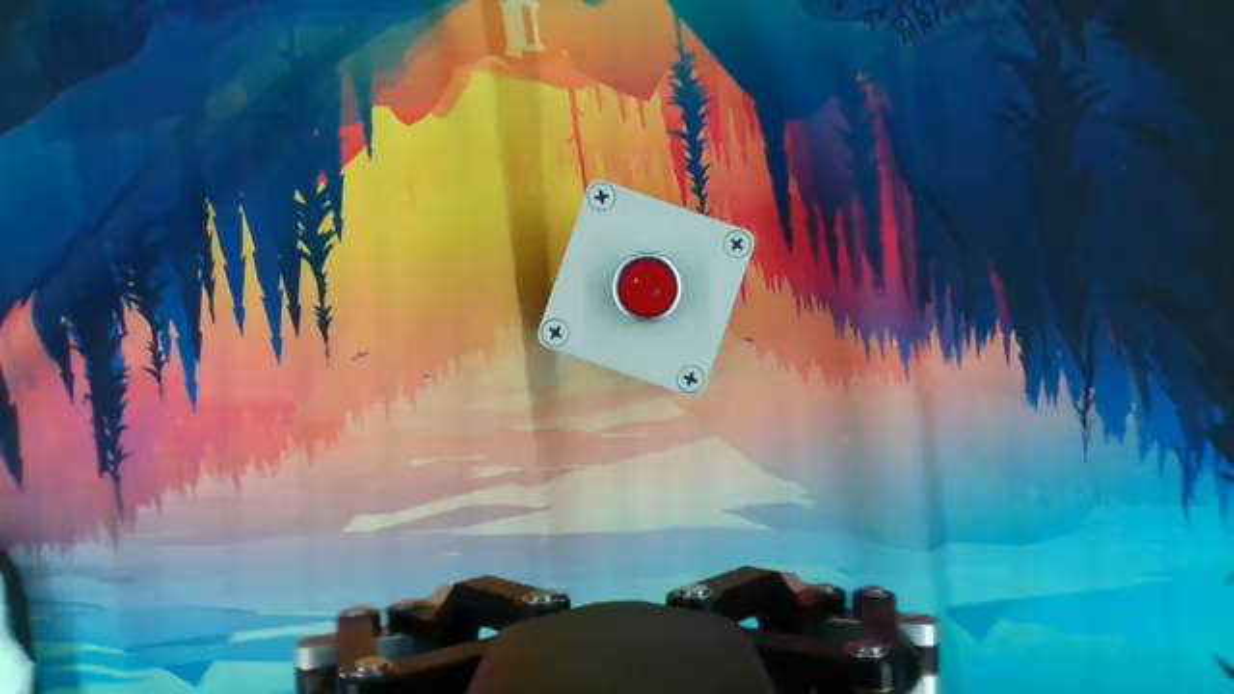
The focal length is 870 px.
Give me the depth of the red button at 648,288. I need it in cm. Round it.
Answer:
approximately 35cm
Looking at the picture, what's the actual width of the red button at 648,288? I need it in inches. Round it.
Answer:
approximately 1in
